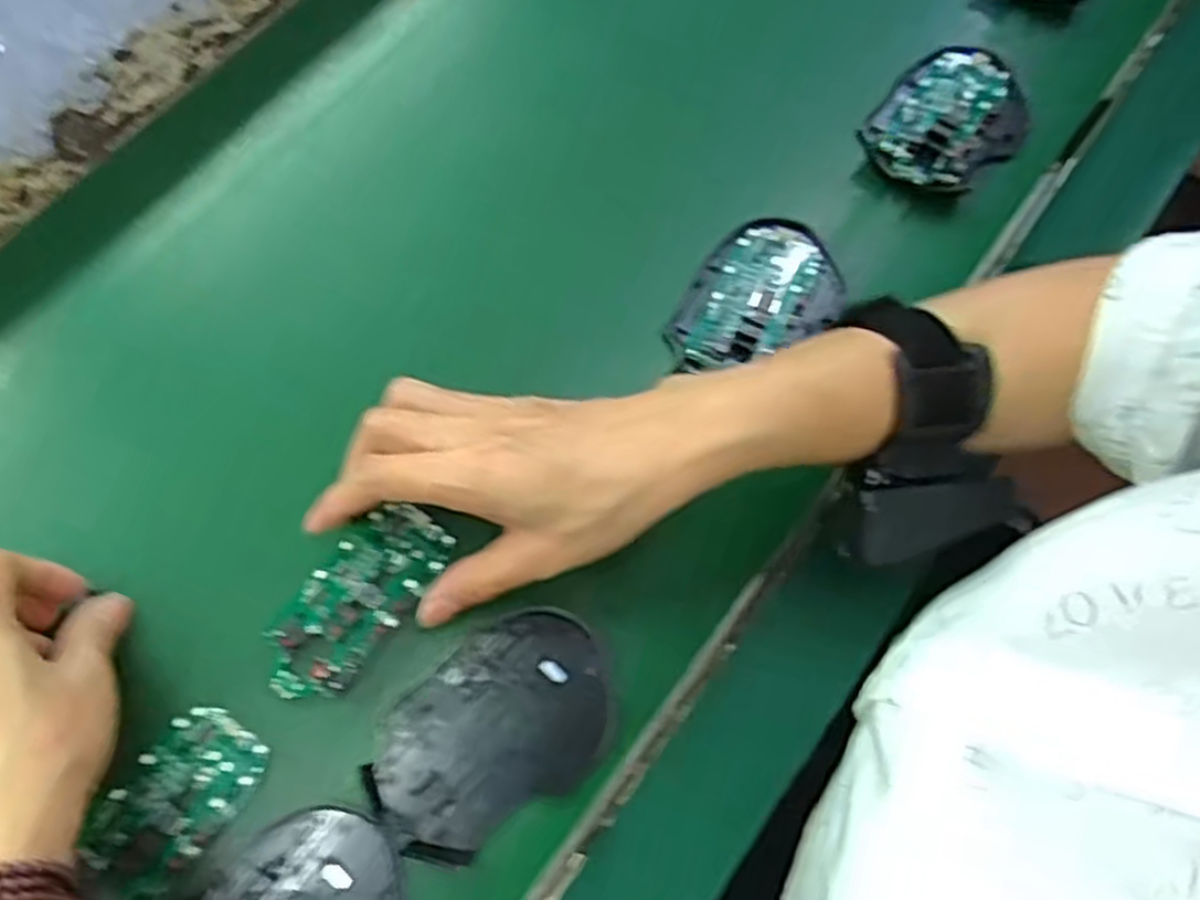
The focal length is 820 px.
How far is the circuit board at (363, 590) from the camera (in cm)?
36.1
